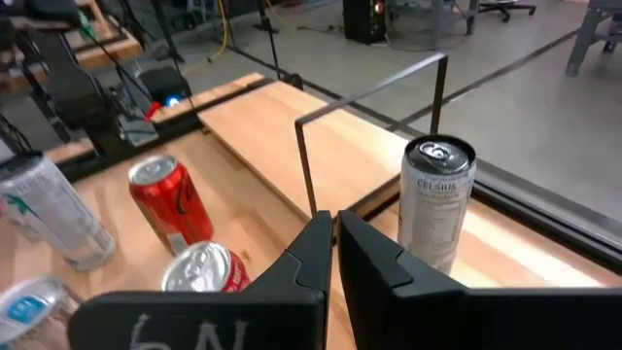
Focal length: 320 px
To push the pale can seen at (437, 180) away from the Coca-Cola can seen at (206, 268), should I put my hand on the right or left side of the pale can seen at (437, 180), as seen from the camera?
Left
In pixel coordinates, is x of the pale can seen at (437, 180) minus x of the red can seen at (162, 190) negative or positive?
Positive
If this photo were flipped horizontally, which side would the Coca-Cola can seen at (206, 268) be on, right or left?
Right
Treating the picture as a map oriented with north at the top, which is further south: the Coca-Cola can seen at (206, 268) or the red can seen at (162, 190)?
The Coca-Cola can
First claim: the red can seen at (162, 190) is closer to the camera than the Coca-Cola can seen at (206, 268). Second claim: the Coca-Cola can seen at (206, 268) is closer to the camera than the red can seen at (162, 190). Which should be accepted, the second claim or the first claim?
The second claim
